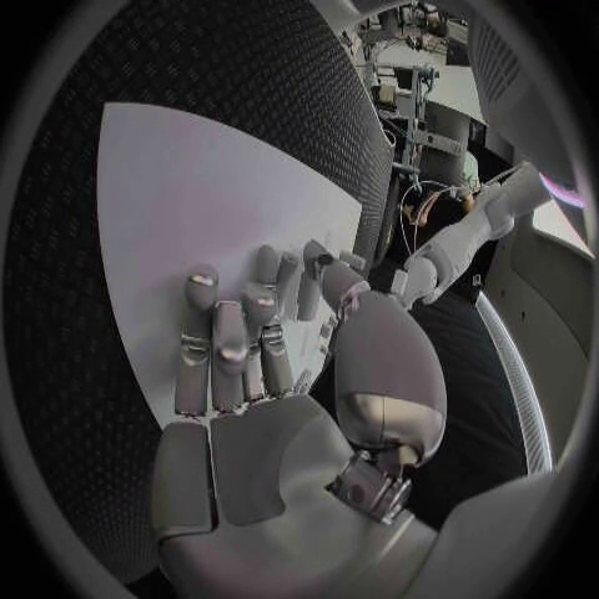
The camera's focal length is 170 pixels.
Input: Is the spot at (286,156) nearer the camera than the spot at (307,175), or is it the reverse?
Output: spot at (286,156)
Input: Given the spot at (215,176) and the spot at (401,278), return the one closer to the camera.
Output: spot at (215,176)
Input: quick q: the spot at (199,255) under 17 cm from the cam? Write 1 for yes and 0 for no.
Output: 1
